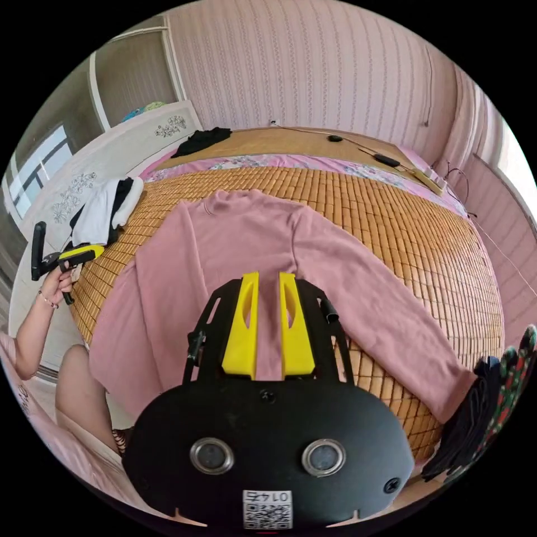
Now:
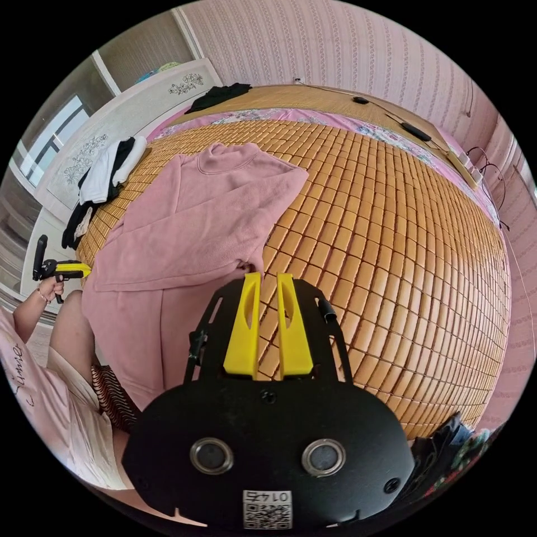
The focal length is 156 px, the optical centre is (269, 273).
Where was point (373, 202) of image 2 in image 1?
[378, 231]
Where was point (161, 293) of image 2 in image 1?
hidden
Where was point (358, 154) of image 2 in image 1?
[354, 193]
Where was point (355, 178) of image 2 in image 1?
[360, 215]
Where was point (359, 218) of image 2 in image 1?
[374, 246]
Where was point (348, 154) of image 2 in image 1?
[347, 195]
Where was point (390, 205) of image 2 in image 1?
[389, 231]
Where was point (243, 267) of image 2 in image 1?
hidden
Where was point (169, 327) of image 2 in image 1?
hidden
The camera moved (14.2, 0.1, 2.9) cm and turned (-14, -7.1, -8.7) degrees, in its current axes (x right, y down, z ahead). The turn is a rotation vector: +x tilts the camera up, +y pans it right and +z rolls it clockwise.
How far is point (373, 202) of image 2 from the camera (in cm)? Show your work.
In image 1: (378, 231)
Lens distortion: too large to triangulate
Estimated depth ≈ 24.6 cm
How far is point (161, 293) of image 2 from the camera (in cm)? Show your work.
In image 1: hidden, so can't triangulate
Estimated depth ≈ 23.9 cm
